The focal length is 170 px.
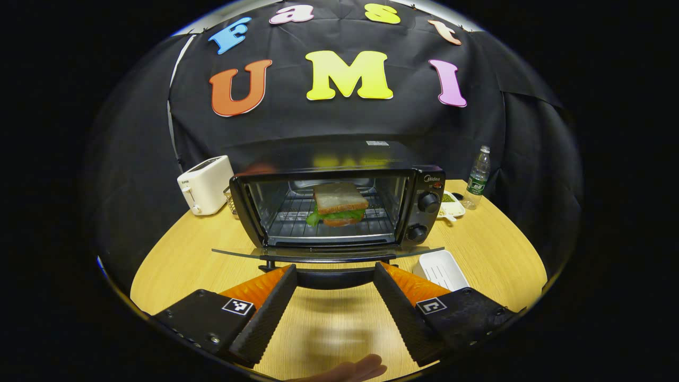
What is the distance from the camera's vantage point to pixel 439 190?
0.741 ft

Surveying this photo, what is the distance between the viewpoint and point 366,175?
8.76 inches

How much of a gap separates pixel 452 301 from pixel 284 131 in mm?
701

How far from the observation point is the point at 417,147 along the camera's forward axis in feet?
2.032

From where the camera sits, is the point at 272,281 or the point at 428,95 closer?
the point at 272,281

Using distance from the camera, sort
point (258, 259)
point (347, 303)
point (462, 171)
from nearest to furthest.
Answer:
point (347, 303)
point (258, 259)
point (462, 171)

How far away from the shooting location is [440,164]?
644 mm

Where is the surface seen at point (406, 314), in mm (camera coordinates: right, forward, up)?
(39, 67, -78)

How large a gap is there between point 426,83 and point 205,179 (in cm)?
88.6

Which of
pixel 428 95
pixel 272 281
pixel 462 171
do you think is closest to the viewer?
pixel 272 281

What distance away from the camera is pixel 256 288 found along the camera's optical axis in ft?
0.305

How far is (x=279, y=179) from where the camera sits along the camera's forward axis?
225 mm

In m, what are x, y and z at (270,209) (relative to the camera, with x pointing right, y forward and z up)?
(-0.136, 0.327, -0.036)

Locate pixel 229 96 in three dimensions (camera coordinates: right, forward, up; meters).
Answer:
(-0.459, 0.497, 0.474)

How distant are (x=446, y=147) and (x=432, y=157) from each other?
94mm

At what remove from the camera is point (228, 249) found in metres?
0.320

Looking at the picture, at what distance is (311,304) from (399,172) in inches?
10.54

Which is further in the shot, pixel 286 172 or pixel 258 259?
pixel 258 259

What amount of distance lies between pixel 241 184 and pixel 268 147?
46.4 centimetres

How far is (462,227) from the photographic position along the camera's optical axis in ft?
1.133

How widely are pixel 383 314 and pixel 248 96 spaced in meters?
0.862

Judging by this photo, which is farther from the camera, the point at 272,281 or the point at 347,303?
the point at 347,303

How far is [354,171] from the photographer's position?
220 mm
